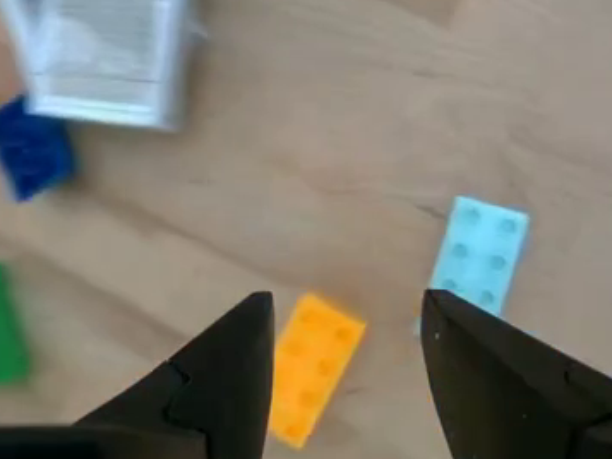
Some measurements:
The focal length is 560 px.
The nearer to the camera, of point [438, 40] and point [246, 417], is point [246, 417].
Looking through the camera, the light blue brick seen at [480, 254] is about twenty-five centimetres away.
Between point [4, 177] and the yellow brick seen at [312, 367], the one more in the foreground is the yellow brick seen at [312, 367].
